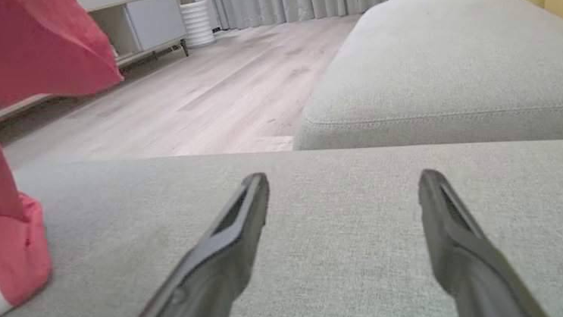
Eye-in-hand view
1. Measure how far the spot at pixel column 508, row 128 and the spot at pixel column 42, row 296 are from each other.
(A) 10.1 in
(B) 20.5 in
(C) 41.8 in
B
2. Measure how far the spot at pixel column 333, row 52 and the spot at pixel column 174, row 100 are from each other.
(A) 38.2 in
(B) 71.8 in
A
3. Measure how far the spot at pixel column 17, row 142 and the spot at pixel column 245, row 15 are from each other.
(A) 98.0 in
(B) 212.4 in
A
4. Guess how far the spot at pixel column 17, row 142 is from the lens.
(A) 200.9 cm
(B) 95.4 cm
A
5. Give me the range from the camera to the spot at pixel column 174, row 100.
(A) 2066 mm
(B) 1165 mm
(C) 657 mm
A
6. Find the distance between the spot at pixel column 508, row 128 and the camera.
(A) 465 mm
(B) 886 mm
A
